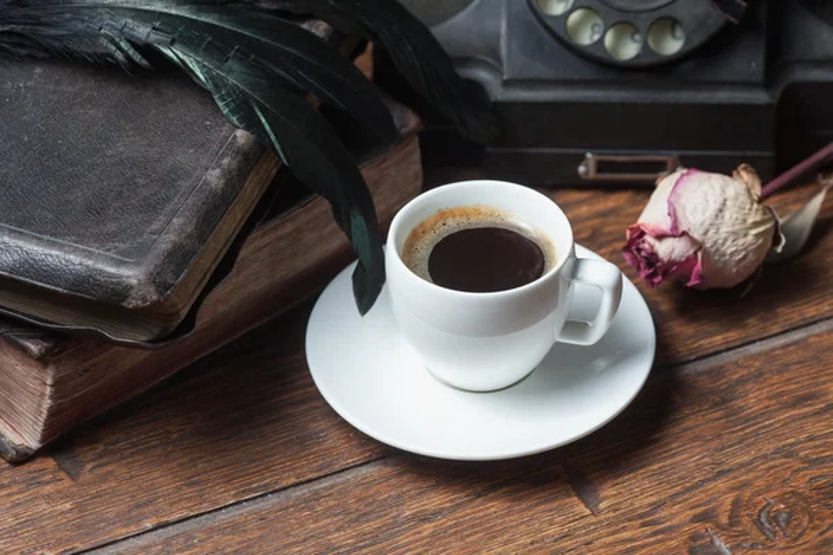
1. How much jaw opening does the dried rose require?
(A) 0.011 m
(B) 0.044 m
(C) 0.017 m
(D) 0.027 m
B
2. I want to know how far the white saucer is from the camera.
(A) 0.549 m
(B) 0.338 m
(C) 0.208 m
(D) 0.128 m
A
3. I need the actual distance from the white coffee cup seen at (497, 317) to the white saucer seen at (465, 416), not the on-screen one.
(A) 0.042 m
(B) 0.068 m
A
